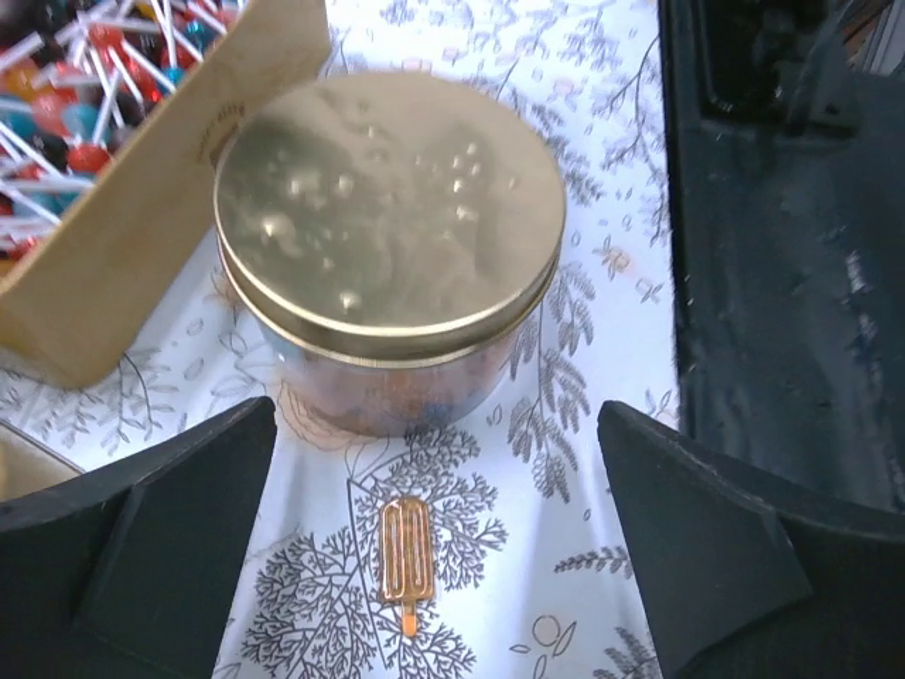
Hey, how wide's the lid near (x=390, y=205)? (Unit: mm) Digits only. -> 77
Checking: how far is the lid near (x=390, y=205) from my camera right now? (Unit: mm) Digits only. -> 123
